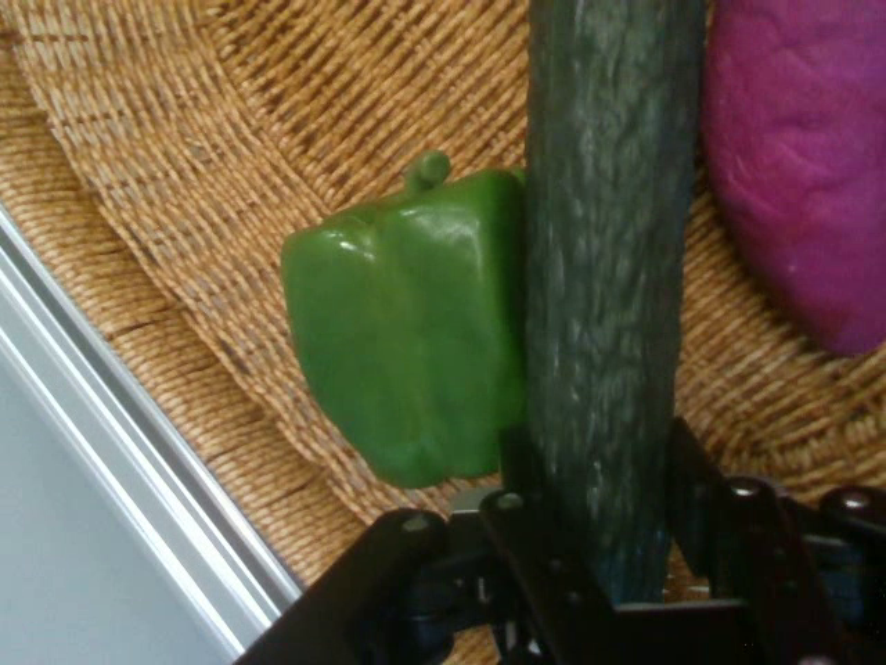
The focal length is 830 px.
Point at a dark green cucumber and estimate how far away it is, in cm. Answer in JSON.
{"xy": [616, 65], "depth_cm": 15.0}
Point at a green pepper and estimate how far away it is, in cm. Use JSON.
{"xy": [404, 294], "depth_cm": 19.2}
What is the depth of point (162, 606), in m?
0.492
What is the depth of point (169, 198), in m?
0.268
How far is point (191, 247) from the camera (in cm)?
26.2
